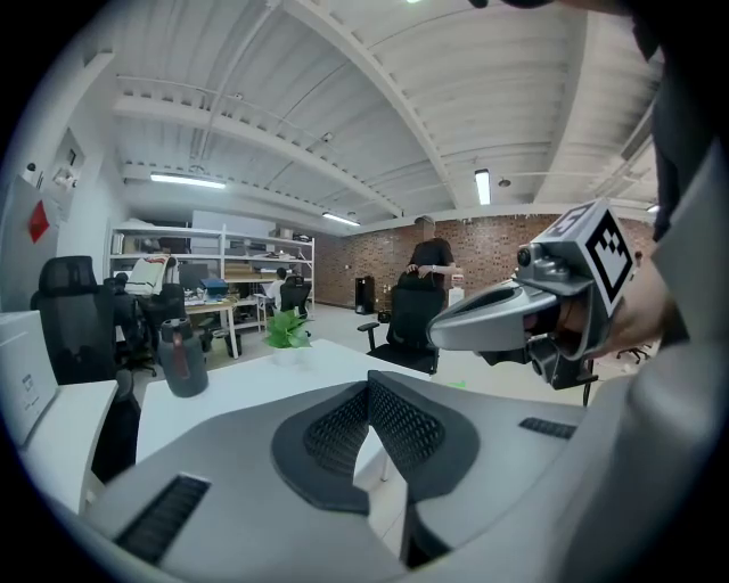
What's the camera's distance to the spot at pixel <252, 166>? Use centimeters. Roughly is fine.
Approx. 213 cm
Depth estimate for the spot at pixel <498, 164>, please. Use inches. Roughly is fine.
Approx. 78 in
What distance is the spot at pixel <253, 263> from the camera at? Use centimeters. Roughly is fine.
Approx. 293 cm
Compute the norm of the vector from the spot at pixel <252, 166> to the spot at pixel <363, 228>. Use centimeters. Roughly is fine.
Approx. 339 cm
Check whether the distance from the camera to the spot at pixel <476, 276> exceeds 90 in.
Yes
